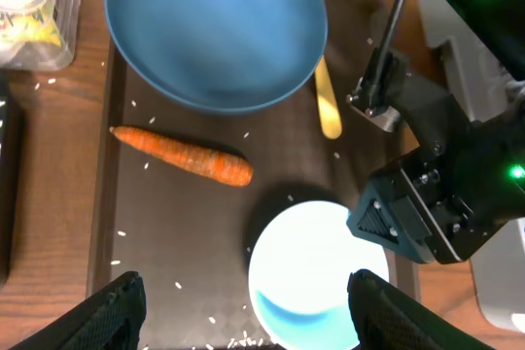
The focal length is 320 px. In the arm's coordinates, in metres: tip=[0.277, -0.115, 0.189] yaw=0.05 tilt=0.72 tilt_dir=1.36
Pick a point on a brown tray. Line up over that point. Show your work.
Brown tray: pixel (191, 220)
Going straight down, the gripper lands at: (193, 262)
Gap right in the picture: about -0.004 m
Gap up in the picture: about 0.037 m
Picture right, in the arm's axes = (cos(yaw), sin(yaw)) = (cos(0.05), sin(0.05)) = (0.999, 0.050)
Picture up, in the arm's axes = (-sin(yaw), cos(yaw)) = (-0.050, 0.999)
Move = gap right * picture right + gap up * picture up = -0.004 * (0.999, 0.050) + 0.037 * (-0.050, 0.999) = (-0.006, 0.037) m
Target = tip + move = (0.277, -0.115) + (-0.006, 0.037) = (0.271, -0.078) m
Length of the move = sqrt((-0.006)^2 + 0.037^2) = 0.037 m
Lined up already (within 0.02 m)? 0.037 >= 0.02, so no
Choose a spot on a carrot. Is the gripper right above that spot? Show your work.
Carrot: pixel (219, 165)
Going straight down, the gripper lands at: (193, 262)
Gap right in the picture: about 0.016 m
Gap up in the picture: about 0.083 m
Picture right, in the arm's axes = (cos(yaw), sin(yaw)) = (cos(0.05), sin(0.05)) = (0.999, 0.050)
Picture up, in the arm's axes = (-sin(yaw), cos(yaw)) = (-0.050, 0.999)
Move = gap right * picture right + gap up * picture up = 0.016 * (0.999, 0.050) + 0.083 * (-0.050, 0.999) = (0.012, 0.084) m
Target = tip + move = (0.277, -0.115) + (0.012, 0.084) = (0.289, -0.031) m
Length of the move = sqrt(0.012^2 + 0.084^2) = 0.085 m
Lined up (within 0.02 m)? 0.085 >= 0.02, so no
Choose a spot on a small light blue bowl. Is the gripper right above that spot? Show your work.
Small light blue bowl: pixel (227, 53)
Going straight down, the gripper lands at: (193, 262)
Gap right in the picture: about 0.025 m
Gap up in the picture: about 0.210 m
Picture right, in the arm's axes = (cos(yaw), sin(yaw)) = (cos(0.05), sin(0.05)) = (0.999, 0.050)
Picture up, in the arm's axes = (-sin(yaw), cos(yaw)) = (-0.050, 0.999)
Move = gap right * picture right + gap up * picture up = 0.025 * (0.999, 0.050) + 0.210 * (-0.050, 0.999) = (0.014, 0.211) m
Target = tip + move = (0.277, -0.115) + (0.014, 0.211) = (0.291, 0.096) m
Length of the move = sqrt(0.014^2 + 0.211^2) = 0.211 m
Lined up (within 0.02 m)? 0.211 >= 0.02, so no
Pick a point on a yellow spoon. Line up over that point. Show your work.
Yellow spoon: pixel (327, 103)
Going straight down, the gripper lands at: (193, 262)
Gap right in the picture: about 0.129 m
Gap up in the picture: about 0.162 m
Picture right, in the arm's axes = (cos(yaw), sin(yaw)) = (cos(0.05), sin(0.05)) = (0.999, 0.050)
Picture up, in the arm's axes = (-sin(yaw), cos(yaw)) = (-0.050, 0.999)
Move = gap right * picture right + gap up * picture up = 0.129 * (0.999, 0.050) + 0.162 * (-0.050, 0.999) = (0.121, 0.168) m
Target = tip + move = (0.277, -0.115) + (0.121, 0.168) = (0.398, 0.053) m
Length of the move = sqrt(0.121^2 + 0.168^2) = 0.207 m
Lined up already (within 0.02 m)? 0.207 >= 0.02, so no
